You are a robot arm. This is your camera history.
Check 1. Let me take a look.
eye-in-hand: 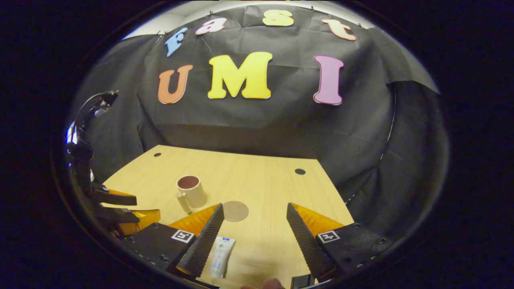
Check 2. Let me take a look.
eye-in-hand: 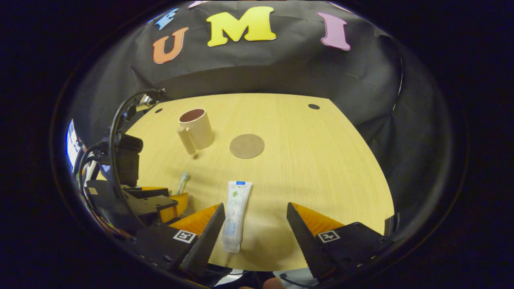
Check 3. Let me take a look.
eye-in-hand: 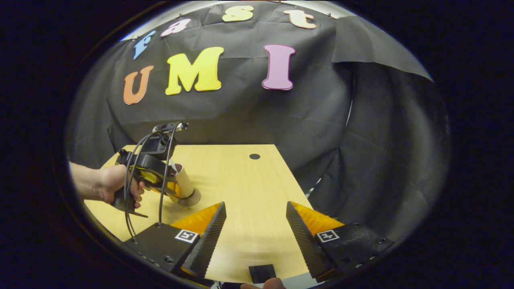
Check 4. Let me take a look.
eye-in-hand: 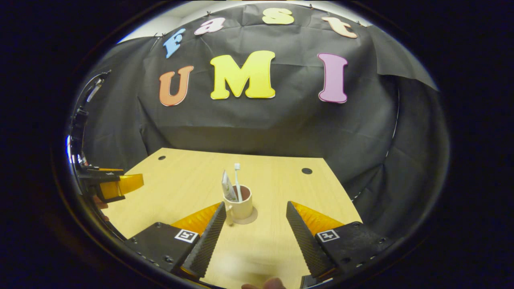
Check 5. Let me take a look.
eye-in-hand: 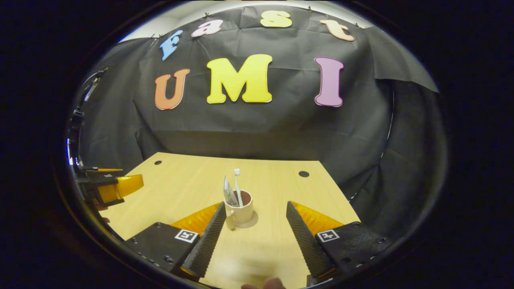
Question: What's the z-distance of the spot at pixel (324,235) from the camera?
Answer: 62 millimeters.

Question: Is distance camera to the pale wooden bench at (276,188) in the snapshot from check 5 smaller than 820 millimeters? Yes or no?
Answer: Yes.

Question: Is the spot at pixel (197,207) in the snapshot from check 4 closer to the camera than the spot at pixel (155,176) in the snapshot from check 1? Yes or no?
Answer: Yes.

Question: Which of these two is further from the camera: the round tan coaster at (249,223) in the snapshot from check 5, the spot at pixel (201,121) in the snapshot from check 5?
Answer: The spot at pixel (201,121) in the snapshot from check 5.

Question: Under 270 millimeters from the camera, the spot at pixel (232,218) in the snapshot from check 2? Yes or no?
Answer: Yes.

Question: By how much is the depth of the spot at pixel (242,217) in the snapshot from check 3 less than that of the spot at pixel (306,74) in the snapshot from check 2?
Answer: 217 millimeters.

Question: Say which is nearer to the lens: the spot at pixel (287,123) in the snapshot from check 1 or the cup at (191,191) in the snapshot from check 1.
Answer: The cup at (191,191) in the snapshot from check 1.

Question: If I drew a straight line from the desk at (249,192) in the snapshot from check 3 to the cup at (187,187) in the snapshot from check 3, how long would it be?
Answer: 200 millimeters.

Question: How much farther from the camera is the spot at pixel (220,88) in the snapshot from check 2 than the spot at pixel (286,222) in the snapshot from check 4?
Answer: 335 millimeters.

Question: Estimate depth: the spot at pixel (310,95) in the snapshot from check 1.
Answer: 554 millimeters.

